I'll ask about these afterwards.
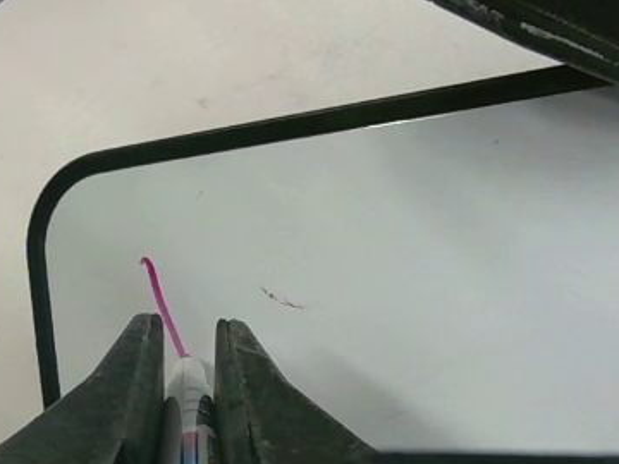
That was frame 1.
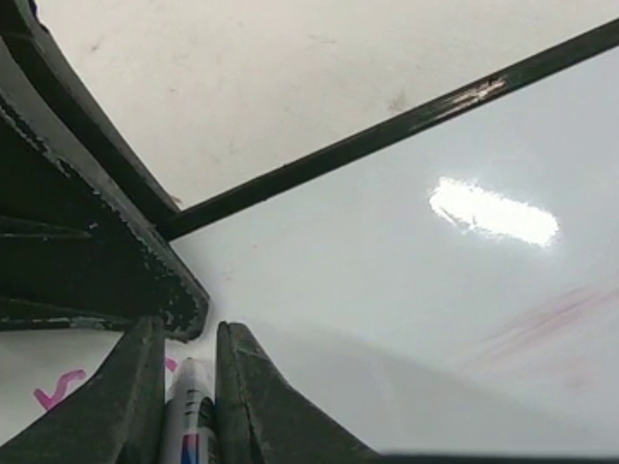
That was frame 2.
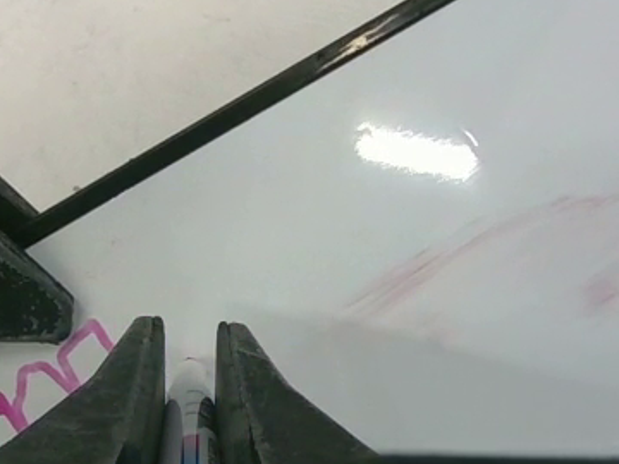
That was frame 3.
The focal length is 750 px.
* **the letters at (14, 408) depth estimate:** 19 cm.
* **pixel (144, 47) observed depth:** 42 cm.
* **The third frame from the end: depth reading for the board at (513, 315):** 16 cm.
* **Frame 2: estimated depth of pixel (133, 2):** 46 cm.
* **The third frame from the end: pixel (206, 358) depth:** 18 cm.
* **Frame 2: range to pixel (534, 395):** 19 cm.
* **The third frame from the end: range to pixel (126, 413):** 9 cm.
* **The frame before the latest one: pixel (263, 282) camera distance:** 19 cm.
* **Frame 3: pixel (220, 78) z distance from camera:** 40 cm.
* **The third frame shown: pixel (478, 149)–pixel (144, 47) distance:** 27 cm.
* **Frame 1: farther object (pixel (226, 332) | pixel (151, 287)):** Pixel (151, 287).
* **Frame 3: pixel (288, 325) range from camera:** 19 cm.
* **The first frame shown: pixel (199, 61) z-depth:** 45 cm.
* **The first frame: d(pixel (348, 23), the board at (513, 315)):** 30 cm.
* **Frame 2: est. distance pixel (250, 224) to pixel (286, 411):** 9 cm.
